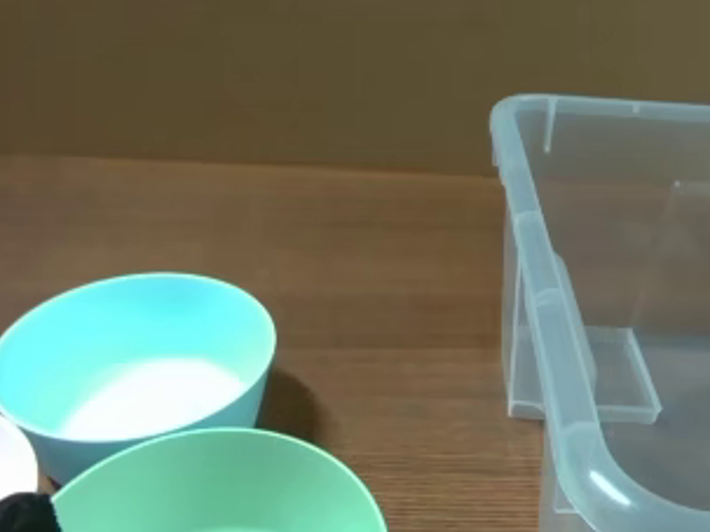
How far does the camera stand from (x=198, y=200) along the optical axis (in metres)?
0.568

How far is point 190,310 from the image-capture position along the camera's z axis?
397mm

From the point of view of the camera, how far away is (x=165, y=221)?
0.539 meters

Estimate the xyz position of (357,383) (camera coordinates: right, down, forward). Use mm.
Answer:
(2, 59, 387)

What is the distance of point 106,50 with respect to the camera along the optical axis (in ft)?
1.943

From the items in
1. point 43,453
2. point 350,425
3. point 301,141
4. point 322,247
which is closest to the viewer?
point 43,453

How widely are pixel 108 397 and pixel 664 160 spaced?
0.297 m

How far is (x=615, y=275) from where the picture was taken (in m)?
0.398

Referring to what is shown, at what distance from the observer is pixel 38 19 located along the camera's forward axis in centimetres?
58.6

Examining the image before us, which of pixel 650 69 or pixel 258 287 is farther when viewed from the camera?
pixel 650 69

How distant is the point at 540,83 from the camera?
571mm

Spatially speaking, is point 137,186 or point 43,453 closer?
point 43,453

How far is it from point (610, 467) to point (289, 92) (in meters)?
0.487

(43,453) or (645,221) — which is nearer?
(43,453)

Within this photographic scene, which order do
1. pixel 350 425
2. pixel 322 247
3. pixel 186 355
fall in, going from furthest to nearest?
pixel 322 247, pixel 186 355, pixel 350 425

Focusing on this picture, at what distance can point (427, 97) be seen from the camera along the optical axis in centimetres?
58.5

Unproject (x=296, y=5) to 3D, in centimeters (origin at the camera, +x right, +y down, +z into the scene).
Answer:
(-4.2, -19.0, 56.1)

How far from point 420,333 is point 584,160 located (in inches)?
5.15

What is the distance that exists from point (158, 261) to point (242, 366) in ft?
0.467

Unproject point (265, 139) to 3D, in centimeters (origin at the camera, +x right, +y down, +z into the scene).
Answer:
(-6.9, -10.1, 61.5)

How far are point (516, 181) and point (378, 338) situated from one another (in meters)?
0.164

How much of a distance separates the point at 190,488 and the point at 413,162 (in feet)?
1.241

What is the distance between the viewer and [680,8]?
0.533m
